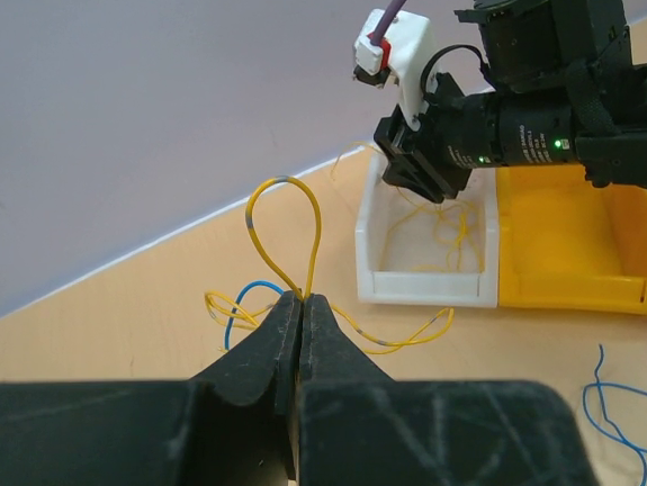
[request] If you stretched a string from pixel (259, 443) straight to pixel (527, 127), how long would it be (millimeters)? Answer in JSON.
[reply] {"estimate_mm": 293}
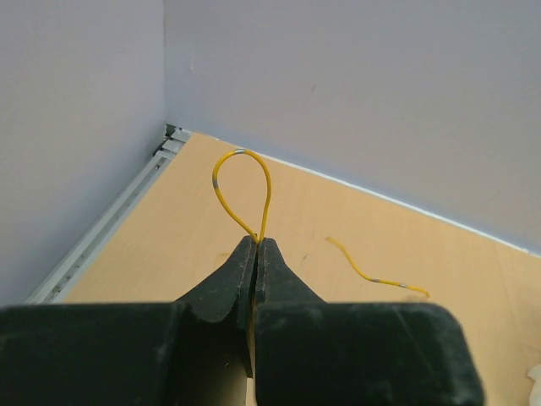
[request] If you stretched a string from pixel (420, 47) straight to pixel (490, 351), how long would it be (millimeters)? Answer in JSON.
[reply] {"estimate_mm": 365}
